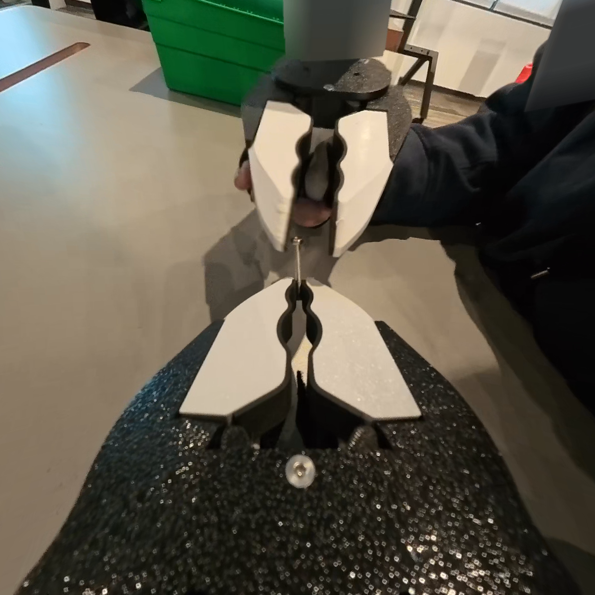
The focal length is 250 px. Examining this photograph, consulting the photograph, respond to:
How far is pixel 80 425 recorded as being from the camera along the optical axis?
5.09 inches

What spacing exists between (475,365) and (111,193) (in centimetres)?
34.6

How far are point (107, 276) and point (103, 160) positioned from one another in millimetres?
159

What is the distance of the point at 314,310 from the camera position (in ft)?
0.330

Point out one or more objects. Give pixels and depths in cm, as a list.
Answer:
- table (64, 161): 24.5 cm

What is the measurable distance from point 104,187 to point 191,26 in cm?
25.5

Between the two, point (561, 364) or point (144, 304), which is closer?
point (144, 304)

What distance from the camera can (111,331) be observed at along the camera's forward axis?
0.160 metres

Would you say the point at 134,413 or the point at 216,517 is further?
the point at 134,413

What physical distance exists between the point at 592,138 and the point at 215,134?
37.1 centimetres

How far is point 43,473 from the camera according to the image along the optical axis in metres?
0.117

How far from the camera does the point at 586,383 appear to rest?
18.8 centimetres

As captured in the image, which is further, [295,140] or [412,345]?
[412,345]

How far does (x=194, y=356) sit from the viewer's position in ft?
0.262

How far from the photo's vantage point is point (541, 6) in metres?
2.601

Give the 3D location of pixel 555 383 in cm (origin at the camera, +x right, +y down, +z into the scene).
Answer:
(20.4, 6.8, 19.7)

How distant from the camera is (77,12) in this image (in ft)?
8.535

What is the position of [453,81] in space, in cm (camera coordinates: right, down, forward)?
(194.0, -269.1, 310.3)
